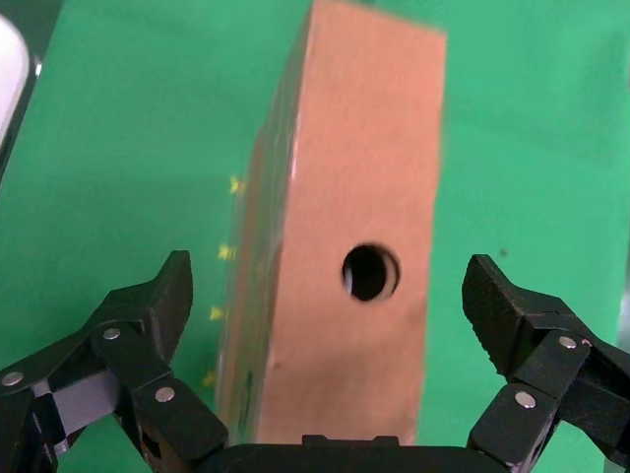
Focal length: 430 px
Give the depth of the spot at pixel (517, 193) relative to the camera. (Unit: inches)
17.5in
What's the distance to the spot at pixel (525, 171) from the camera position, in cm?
45.0cm
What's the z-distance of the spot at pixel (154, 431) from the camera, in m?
0.076m
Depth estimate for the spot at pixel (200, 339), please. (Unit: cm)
35.8cm
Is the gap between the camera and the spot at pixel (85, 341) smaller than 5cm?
no
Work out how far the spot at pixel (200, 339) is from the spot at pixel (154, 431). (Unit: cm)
29.4cm
